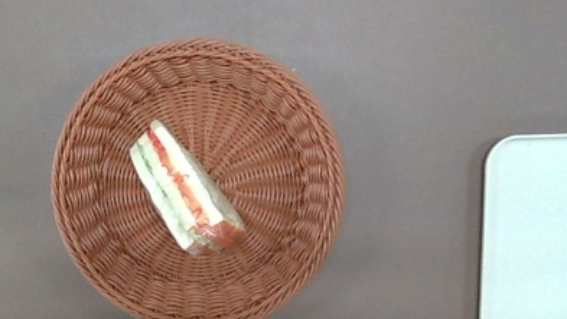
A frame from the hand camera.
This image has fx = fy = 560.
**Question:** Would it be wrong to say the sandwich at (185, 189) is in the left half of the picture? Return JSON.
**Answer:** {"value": "no"}

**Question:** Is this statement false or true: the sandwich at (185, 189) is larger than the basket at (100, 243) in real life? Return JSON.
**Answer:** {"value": "false"}

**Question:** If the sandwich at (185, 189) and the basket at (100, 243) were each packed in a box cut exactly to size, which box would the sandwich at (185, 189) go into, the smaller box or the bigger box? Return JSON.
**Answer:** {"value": "the smaller box"}

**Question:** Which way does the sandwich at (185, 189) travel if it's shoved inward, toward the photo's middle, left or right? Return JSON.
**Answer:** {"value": "right"}

